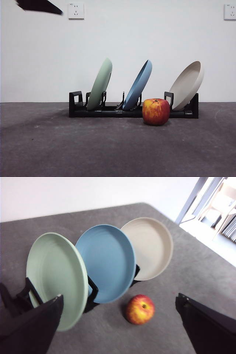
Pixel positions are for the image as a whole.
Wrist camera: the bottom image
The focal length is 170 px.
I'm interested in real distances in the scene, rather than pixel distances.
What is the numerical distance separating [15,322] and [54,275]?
0.307 metres

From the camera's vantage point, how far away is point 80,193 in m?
0.700

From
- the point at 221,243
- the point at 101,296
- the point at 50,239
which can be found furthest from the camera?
the point at 221,243

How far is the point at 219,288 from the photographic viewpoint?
0.671 meters

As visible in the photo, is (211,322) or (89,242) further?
(89,242)

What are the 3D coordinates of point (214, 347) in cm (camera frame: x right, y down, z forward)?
(5.1, 4.4, 9.0)

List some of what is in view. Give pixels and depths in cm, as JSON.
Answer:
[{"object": "green plate", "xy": [57, 274], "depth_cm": 37.6}]

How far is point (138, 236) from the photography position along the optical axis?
56.2 cm

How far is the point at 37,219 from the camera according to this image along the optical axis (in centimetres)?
63.6

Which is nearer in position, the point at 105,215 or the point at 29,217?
the point at 29,217

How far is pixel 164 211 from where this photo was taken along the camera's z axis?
1.337 m

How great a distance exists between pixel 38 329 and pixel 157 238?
480mm

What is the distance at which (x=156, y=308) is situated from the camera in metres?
0.513

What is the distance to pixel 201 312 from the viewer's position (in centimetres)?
10.0

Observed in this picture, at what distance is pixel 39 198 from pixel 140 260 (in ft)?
1.376

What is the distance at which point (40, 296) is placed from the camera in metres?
0.388

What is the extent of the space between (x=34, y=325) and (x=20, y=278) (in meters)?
0.420

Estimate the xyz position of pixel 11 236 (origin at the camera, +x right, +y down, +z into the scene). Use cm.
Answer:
(-34.7, -9.2, 53.7)
